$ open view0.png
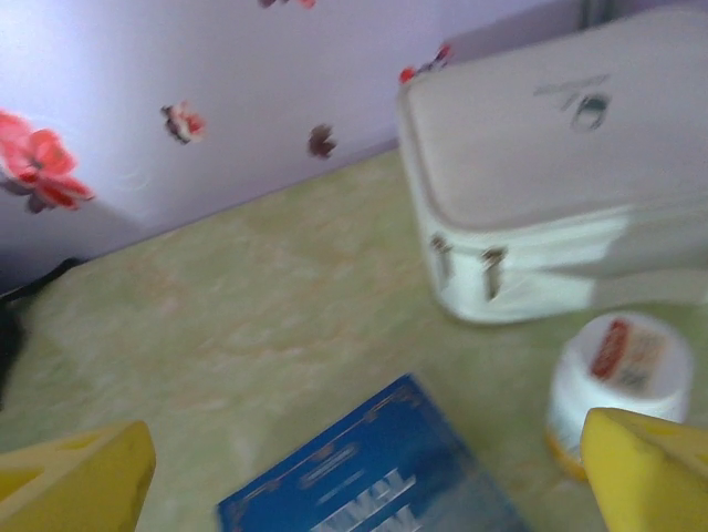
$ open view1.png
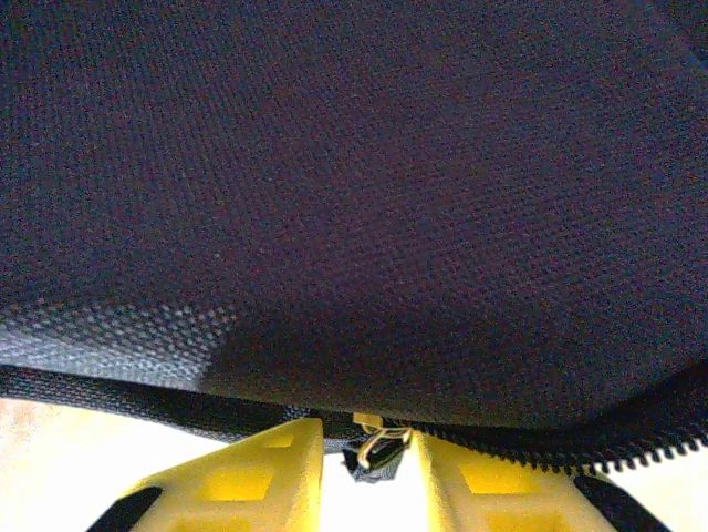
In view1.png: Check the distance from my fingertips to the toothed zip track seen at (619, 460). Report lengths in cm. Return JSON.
{"answer_cm": 4.8}
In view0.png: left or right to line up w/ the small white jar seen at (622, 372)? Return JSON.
{"answer": "right"}
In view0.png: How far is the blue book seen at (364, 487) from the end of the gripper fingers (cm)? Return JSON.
{"answer_cm": 17.5}
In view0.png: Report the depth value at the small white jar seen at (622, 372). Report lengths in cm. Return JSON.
{"answer_cm": 16.2}
